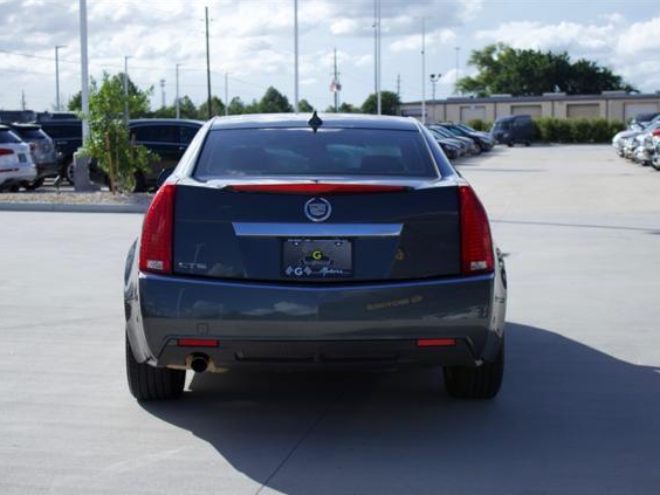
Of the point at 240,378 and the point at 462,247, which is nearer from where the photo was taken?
the point at 462,247

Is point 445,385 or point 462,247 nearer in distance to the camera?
point 462,247

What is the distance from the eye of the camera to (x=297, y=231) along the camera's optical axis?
5315 mm

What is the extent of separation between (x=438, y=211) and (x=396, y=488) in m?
1.39

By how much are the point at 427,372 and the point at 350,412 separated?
111cm

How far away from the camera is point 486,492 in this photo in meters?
4.81

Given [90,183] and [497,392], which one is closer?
[497,392]

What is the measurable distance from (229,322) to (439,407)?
155 centimetres

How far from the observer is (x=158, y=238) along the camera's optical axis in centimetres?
544

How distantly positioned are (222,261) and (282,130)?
131 centimetres

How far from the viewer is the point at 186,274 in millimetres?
5394

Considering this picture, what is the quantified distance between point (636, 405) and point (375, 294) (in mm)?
1920

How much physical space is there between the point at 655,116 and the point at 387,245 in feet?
204

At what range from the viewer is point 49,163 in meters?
26.1

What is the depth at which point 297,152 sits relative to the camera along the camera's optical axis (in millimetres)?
6077

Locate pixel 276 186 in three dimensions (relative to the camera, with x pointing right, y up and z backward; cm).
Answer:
(-26, 30, -540)

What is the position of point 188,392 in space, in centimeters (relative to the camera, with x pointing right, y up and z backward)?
(-84, -86, -658)

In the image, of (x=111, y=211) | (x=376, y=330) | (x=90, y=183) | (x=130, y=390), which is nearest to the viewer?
(x=376, y=330)

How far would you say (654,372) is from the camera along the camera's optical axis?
7.07 metres

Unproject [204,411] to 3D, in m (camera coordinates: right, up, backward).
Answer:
(-0.70, -0.91, -6.15)

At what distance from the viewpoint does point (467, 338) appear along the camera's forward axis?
5.43 meters

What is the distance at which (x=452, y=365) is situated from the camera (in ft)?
18.1

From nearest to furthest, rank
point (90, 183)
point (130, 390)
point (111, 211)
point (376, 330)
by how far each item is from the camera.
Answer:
point (376, 330) → point (130, 390) → point (111, 211) → point (90, 183)
